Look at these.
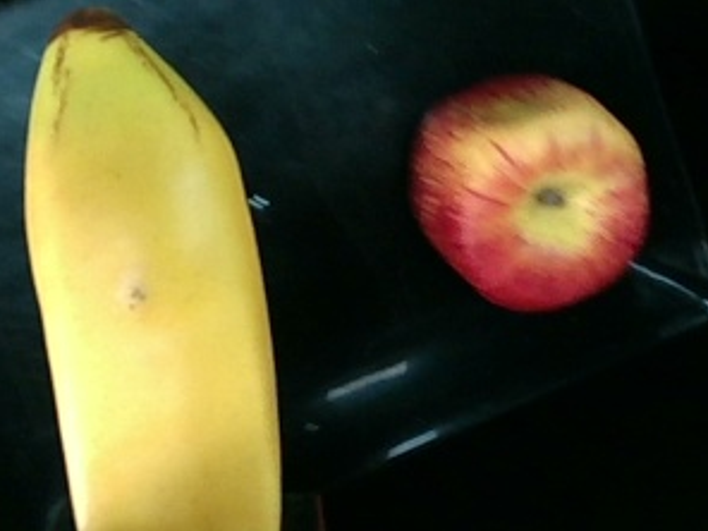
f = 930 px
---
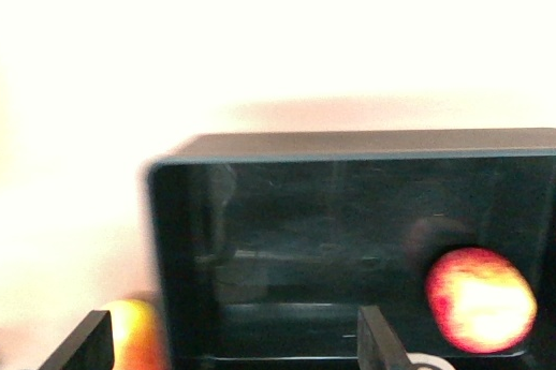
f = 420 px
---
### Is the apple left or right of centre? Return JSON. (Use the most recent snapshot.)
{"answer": "right"}

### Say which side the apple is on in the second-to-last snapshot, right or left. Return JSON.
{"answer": "right"}

